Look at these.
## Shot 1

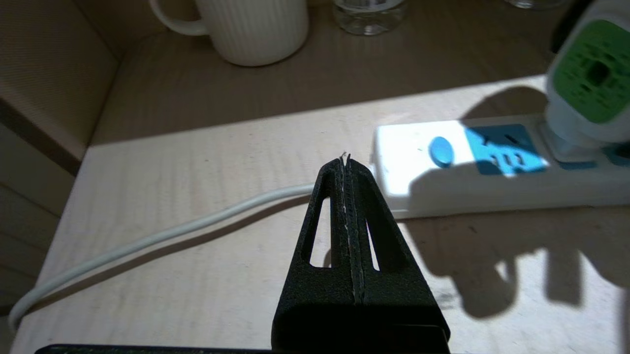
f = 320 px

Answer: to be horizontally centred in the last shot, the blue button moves left.
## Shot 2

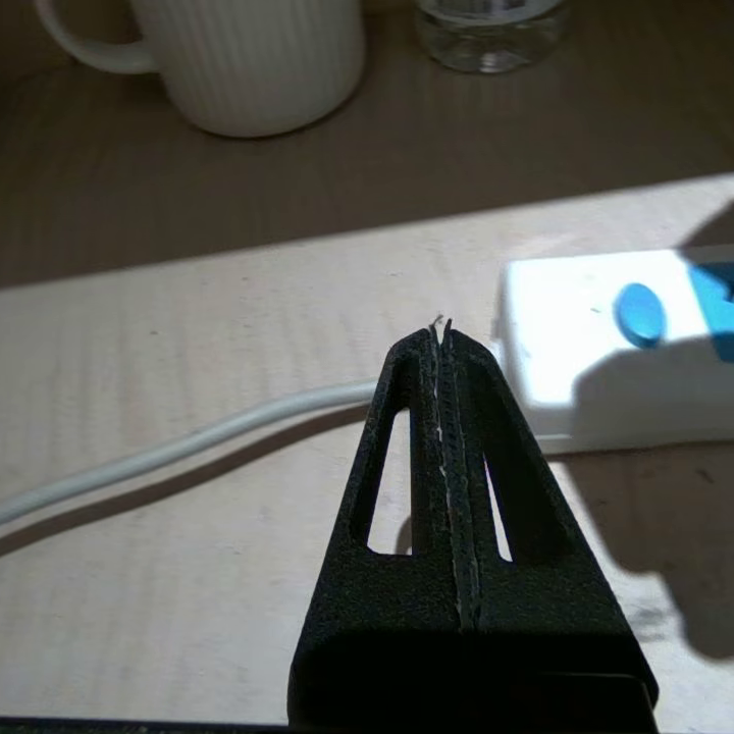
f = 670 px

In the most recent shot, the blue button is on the right.
